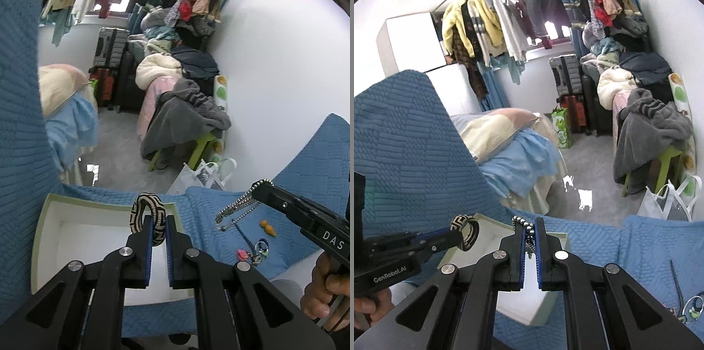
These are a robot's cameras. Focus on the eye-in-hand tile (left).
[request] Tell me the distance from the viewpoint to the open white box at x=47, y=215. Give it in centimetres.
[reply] ~21.5cm.
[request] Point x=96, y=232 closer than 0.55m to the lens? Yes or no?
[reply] Yes.
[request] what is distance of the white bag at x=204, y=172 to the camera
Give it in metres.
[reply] ~0.876m.
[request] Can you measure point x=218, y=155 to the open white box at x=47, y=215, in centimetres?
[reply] ~95.9cm.
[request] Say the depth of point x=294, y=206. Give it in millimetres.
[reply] ~110mm.
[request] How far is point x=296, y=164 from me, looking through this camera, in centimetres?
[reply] ~51.0cm.
